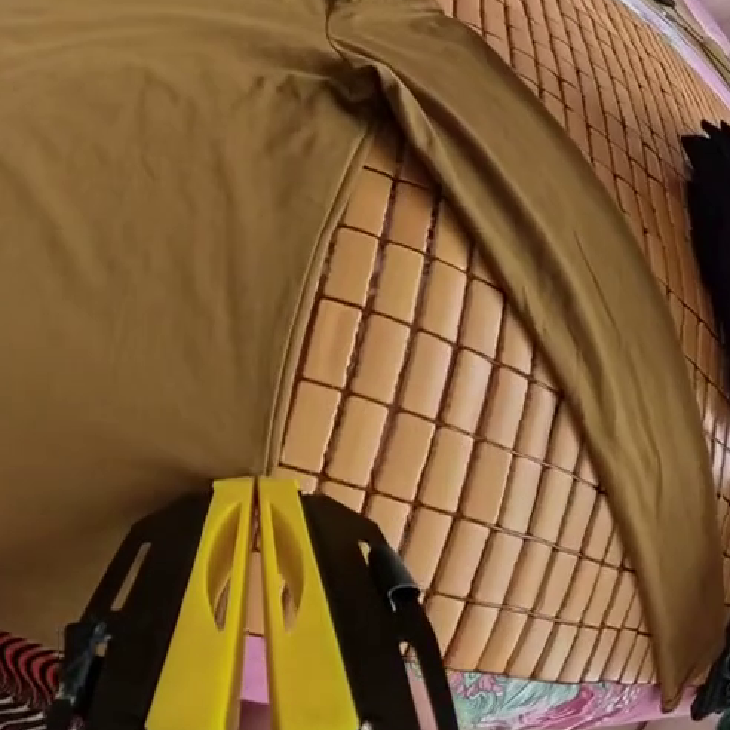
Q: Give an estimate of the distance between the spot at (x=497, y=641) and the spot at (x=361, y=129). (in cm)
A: About 29.6 cm
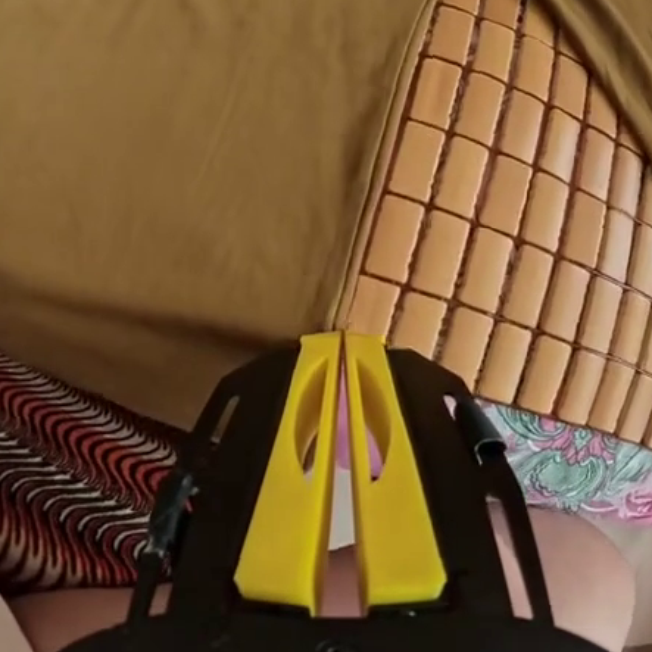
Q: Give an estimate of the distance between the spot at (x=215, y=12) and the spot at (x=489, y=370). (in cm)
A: About 24.4 cm
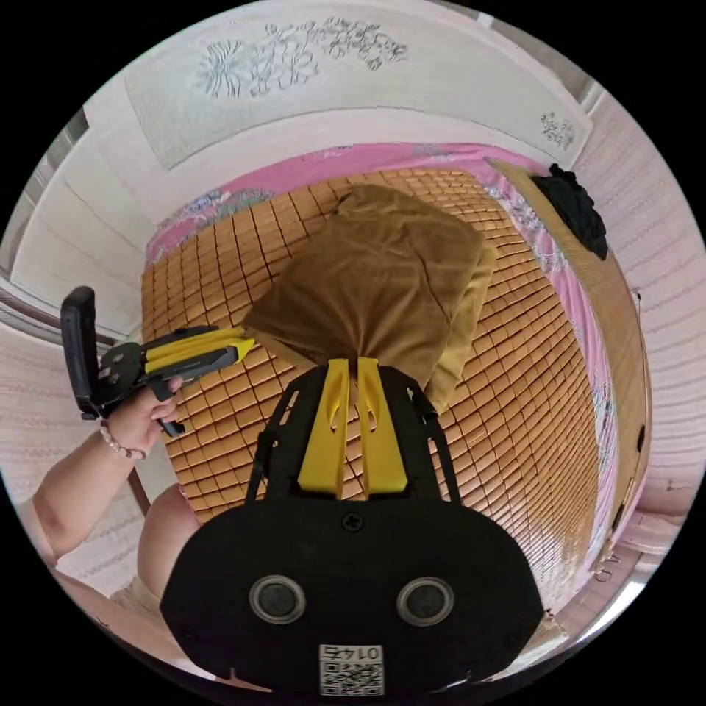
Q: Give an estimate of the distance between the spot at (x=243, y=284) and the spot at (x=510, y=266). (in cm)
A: About 48.8 cm
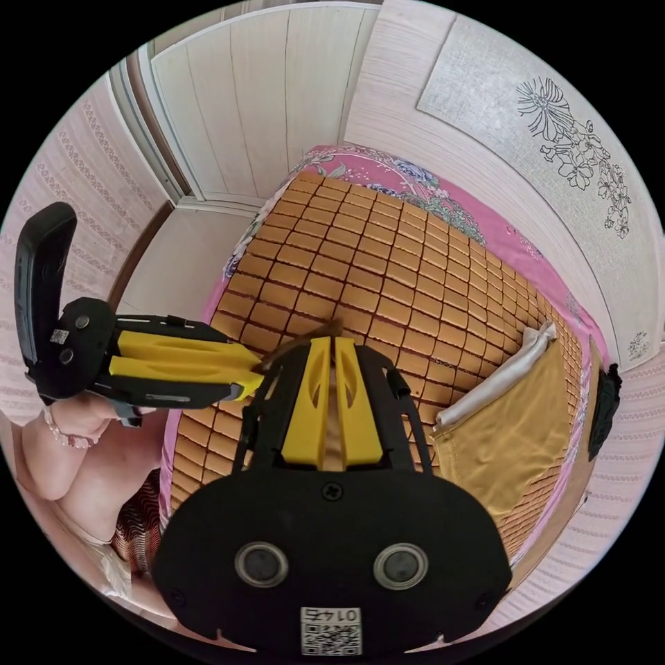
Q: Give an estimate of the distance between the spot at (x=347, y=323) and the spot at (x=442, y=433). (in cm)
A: About 14.7 cm
